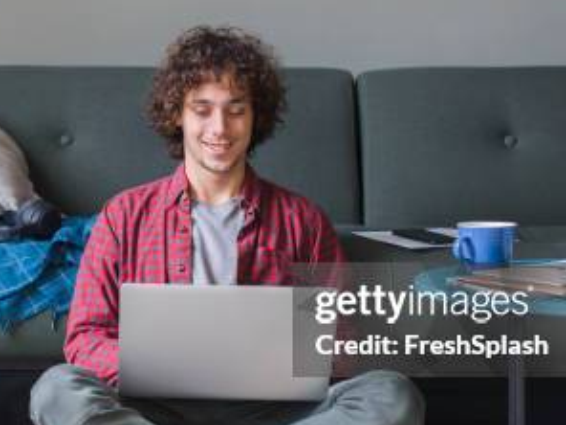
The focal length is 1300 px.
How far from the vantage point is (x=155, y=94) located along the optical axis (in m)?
2.34

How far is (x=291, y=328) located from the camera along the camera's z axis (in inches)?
79.0

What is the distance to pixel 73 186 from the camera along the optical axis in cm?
320

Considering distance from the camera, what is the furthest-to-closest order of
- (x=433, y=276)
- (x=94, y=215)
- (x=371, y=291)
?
1. (x=94, y=215)
2. (x=371, y=291)
3. (x=433, y=276)

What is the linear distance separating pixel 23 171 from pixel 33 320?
0.59 metres

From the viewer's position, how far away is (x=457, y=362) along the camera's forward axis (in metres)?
3.19

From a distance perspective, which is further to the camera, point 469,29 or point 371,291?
point 469,29

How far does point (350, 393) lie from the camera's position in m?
2.16

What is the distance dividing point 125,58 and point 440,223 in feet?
3.30

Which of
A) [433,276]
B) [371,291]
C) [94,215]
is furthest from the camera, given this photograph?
[94,215]

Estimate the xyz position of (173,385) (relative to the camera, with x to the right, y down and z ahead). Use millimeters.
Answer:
(-173, 273, 2049)

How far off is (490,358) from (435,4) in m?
1.09

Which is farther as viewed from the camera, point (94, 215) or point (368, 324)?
point (94, 215)

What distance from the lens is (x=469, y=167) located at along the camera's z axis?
10.8 ft

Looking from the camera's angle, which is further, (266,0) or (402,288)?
(266,0)

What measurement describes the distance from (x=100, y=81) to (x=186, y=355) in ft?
4.67

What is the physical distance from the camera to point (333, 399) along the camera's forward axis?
7.16 ft

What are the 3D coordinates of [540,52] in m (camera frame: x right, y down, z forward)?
(0.71, -0.45, 3.68)

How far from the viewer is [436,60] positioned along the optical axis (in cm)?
367

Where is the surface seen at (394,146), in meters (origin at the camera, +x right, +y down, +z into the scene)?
(0.28, -0.17, 3.28)

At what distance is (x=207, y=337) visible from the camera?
6.58ft

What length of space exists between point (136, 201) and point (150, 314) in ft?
1.07

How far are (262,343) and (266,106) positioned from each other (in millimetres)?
494
